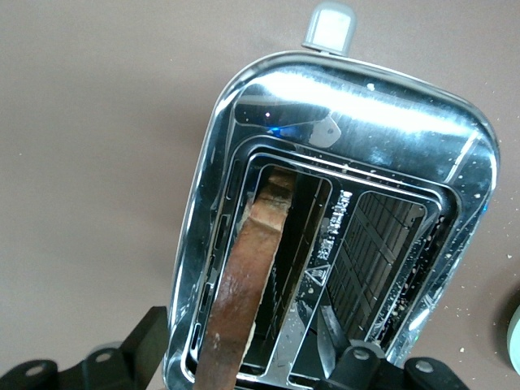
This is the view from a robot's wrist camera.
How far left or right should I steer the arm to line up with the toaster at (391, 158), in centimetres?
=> right 7.2 centimetres
